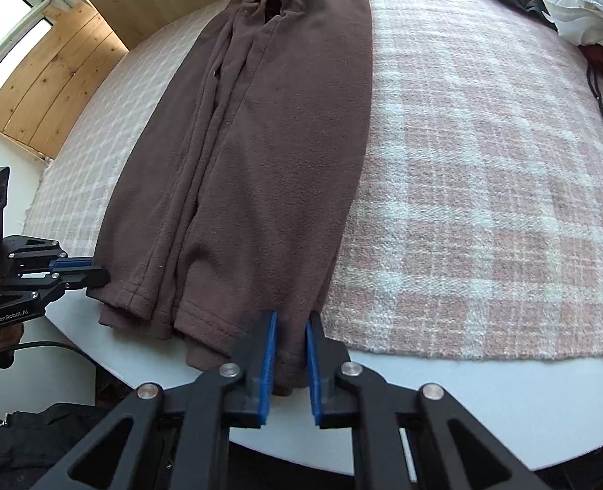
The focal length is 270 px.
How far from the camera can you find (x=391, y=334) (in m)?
0.13

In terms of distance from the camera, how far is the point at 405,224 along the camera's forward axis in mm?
141

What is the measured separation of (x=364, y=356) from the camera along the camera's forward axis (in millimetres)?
128

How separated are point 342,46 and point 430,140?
0.310 feet

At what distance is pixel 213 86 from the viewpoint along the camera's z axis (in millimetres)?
187

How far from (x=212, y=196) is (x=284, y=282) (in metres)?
0.06

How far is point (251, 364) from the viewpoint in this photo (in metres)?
0.09

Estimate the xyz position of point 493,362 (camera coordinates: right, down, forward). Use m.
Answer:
(0.099, 0.059, 0.103)

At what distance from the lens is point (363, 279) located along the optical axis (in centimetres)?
14.1

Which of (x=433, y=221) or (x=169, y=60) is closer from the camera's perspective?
(x=433, y=221)

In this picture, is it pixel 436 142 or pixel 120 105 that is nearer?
pixel 436 142

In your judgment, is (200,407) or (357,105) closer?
(200,407)

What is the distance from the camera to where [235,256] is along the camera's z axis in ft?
0.45

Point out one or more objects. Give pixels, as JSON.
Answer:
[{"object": "round table", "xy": [507, 397]}]

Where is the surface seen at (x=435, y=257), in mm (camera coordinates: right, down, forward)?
(71, 6, 130)

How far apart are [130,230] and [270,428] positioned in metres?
0.17

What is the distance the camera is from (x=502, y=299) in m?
0.11

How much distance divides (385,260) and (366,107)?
89 mm
